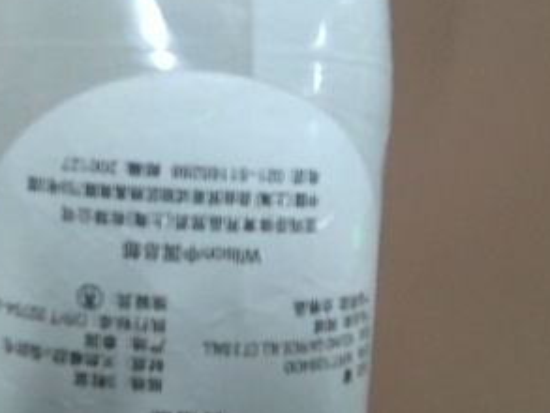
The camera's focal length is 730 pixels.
What is the depth value of point 218,211, in m? Answer: roughly 0.096 meters
Where along the depth axis is point 17,68, counting from the camera, in m? Answer: roughly 0.096 meters
Measure how far point 301,124 and point 218,211 are from each other. Give it in m. Answer: roughly 0.017 meters
the depth at point 301,124, in m? Answer: roughly 0.100 meters
Which one's further back, point 271,293 or point 470,310? Answer: point 470,310
